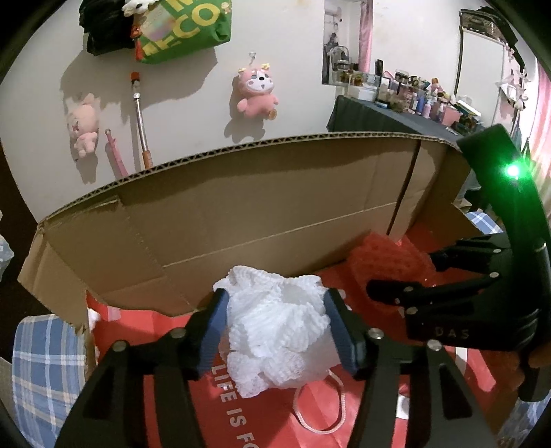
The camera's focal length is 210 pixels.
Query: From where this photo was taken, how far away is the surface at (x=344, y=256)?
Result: 0.209 m.
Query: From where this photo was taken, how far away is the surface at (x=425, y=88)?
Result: 0.749 m.
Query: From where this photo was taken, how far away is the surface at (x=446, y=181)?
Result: 0.171 m.
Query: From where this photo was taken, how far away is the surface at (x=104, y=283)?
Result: 0.112 m.
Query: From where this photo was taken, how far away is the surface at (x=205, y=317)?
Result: 0.090 m.
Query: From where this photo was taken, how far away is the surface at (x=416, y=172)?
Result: 0.157 m.
